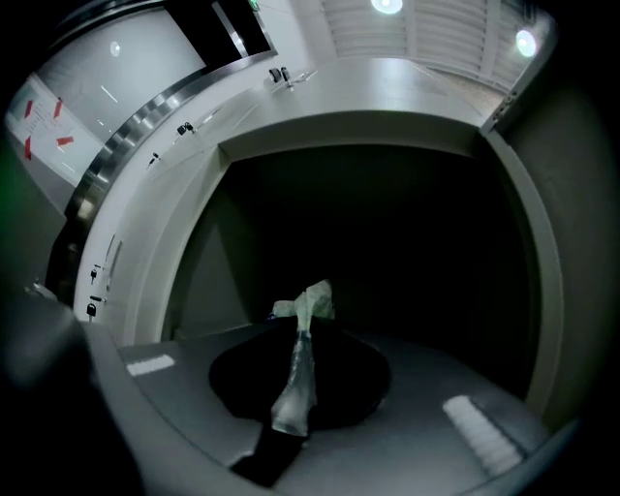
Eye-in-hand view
**Tell me how far into the scene pixel (391, 151) sits, measured from the camera. In meters, please. Answer in JSON.**
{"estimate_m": 0.096}

**farther from camera: pixel (211, 265) than pixel (407, 168)? Answer in JSON.**
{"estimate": true}

**Has pixel (354, 189) got more than 0.27 m of space between it and the camera? Answer in JSON.**
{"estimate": false}

**Compute the depth of pixel (350, 196) in camera coordinates. In meters, please. Answer in JSON.**
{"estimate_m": 0.159}

**Is distance camera to pixel (373, 138) smaller than 0.2 m? Answer in JSON.**
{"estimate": true}

**Between pixel (407, 168) and pixel (418, 130), how far is it in meters? Answer in JSON.**
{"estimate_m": 0.034}

